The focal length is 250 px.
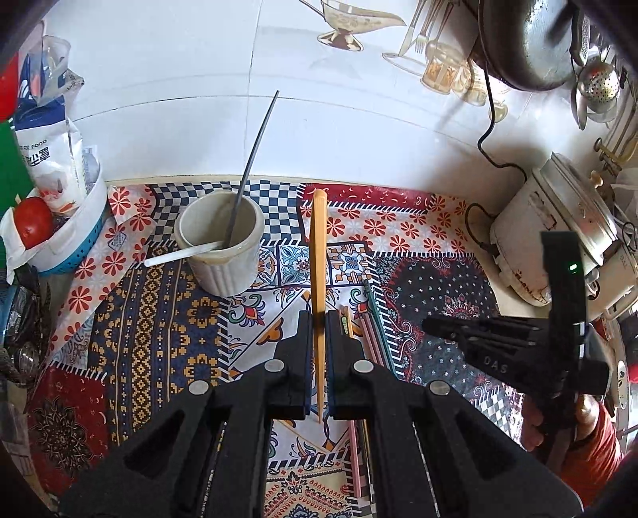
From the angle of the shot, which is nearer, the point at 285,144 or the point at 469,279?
the point at 285,144

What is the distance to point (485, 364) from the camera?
11.5cm

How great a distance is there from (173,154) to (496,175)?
1.971 ft

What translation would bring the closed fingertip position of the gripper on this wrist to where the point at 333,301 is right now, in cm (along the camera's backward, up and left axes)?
(-17.9, -2.2, -1.8)

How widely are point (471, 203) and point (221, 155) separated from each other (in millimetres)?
507

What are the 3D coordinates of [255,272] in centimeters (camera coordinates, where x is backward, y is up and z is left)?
(-28.8, -1.9, 7.8)

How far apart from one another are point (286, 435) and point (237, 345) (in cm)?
11.4

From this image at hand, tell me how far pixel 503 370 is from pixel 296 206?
0.360 metres

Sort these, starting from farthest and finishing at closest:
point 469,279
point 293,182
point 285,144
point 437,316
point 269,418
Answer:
point 469,279 → point 293,182 → point 285,144 → point 437,316 → point 269,418

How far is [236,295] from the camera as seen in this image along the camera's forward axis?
28.3cm

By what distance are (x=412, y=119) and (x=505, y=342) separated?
1.041 feet

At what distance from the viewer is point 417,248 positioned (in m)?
0.404

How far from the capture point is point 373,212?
1.412 ft

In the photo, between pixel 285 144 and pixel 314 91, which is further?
pixel 285 144

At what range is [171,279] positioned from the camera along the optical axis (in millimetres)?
274

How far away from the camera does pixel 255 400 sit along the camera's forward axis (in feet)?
0.205

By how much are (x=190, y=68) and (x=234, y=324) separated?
0.317 meters

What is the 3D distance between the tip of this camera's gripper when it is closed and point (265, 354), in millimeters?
154

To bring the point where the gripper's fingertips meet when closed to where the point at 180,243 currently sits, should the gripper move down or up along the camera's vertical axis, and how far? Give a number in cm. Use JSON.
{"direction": "up", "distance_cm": 4.7}

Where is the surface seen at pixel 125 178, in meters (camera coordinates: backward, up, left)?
(-0.298, 0.130, 0.322)

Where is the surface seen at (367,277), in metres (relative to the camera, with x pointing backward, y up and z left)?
(-0.343, -0.030, -0.068)

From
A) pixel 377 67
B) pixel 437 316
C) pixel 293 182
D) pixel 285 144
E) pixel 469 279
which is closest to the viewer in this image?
pixel 437 316

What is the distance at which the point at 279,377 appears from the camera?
7.4 centimetres

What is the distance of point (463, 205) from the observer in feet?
1.496

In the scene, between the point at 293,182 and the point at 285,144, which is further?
the point at 293,182

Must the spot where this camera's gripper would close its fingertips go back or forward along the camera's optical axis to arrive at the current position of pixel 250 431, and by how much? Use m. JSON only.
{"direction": "back", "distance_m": 0.080}

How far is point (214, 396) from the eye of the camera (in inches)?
2.58
